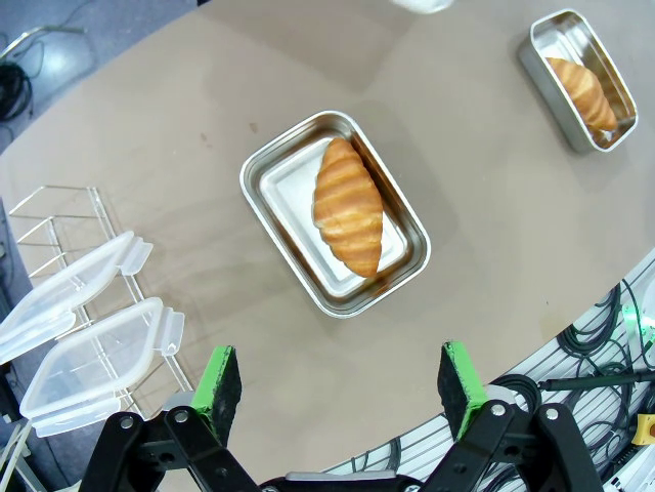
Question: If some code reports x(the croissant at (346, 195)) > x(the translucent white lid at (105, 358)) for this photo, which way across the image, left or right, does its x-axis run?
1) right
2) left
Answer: 1)

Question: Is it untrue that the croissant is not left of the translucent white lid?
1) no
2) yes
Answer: 1)

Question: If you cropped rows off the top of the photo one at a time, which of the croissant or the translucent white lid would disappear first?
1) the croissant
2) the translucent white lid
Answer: 1)

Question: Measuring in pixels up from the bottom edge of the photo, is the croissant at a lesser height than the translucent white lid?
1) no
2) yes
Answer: 1)

